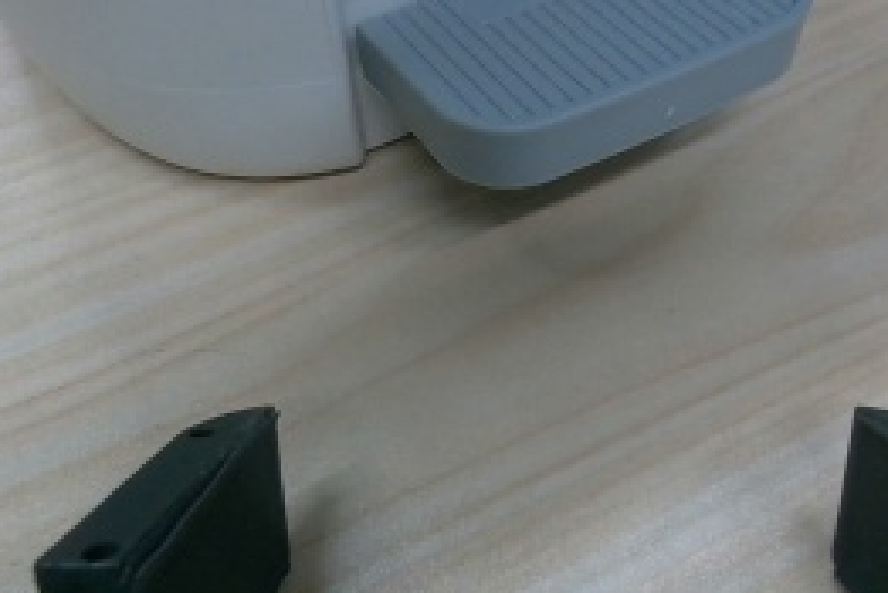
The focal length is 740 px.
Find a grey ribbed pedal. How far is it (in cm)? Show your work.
Pixel: (584, 72)
Endpoints: (381, 89), (754, 89)
Apparent span = 754 − 381 = 373 px
True span ≈ 6.0 cm
Depth = focal length × true span ÷ apparent span = 740 × 6.0 ÷ 373 = 11.9 cm
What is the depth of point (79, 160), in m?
0.143
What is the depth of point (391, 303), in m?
0.127
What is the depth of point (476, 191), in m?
0.141
